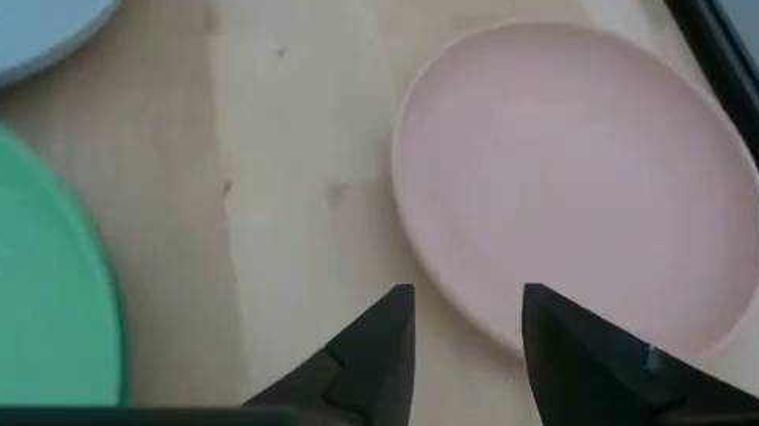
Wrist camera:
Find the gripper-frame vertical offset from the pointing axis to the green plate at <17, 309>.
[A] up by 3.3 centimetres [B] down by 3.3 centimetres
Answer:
B
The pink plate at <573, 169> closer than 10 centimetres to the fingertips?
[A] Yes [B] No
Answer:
B
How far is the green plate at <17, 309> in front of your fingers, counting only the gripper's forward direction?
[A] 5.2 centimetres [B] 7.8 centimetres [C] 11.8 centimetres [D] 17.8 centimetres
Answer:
A
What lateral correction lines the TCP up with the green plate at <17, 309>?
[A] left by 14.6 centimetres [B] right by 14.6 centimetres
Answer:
A
